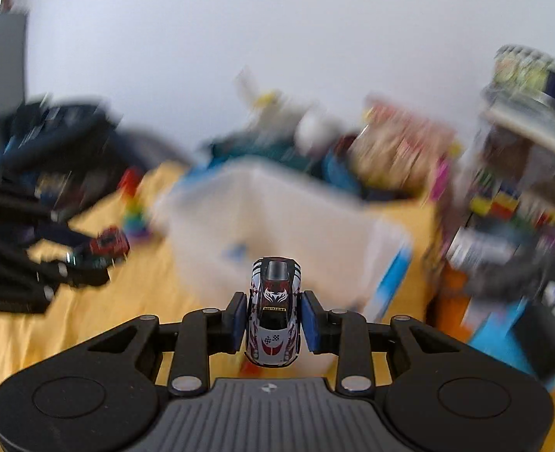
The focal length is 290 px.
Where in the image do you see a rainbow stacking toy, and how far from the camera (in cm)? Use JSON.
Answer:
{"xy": [136, 211], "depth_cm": 40.7}

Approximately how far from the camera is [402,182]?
0.520 metres

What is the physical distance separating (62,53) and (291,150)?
1.454m

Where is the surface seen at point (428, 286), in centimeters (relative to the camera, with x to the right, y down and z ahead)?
(23.0, 9.1, 39.2)

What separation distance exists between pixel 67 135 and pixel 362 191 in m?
0.672

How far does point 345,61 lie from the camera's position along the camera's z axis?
0.616 metres

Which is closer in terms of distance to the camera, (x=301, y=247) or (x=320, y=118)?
(x=301, y=247)

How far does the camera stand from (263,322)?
11.7cm

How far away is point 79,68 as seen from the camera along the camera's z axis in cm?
102.4

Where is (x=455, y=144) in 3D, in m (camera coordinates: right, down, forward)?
(0.421, -0.194, 0.572)

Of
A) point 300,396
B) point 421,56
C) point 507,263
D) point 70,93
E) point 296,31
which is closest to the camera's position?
point 300,396

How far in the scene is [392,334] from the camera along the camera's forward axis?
0.082 metres

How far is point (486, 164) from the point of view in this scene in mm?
395

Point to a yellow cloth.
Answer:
[25,343]

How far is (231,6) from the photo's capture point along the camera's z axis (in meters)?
0.647

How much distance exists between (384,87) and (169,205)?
56.9 cm

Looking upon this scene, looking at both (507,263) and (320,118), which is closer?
(507,263)

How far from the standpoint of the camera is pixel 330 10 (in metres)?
0.557

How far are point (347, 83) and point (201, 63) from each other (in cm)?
46.2
